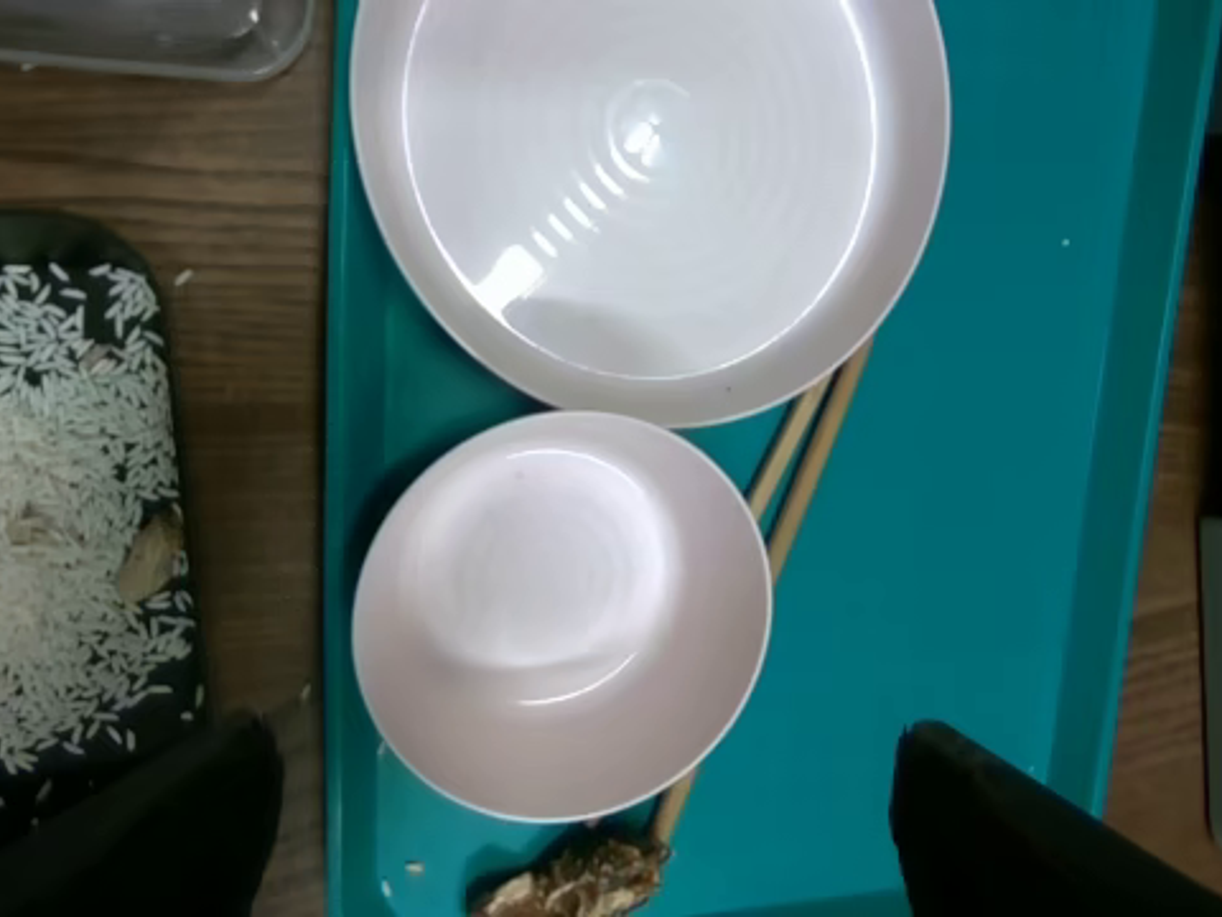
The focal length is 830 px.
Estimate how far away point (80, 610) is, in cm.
24.1
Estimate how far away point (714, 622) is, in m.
0.263
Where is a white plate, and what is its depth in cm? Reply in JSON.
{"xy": [653, 164], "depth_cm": 26.3}
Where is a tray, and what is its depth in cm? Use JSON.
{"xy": [958, 587], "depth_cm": 31.8}
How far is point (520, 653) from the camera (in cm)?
27.3
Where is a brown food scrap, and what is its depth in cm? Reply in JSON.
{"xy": [143, 576], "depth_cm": 24.3}
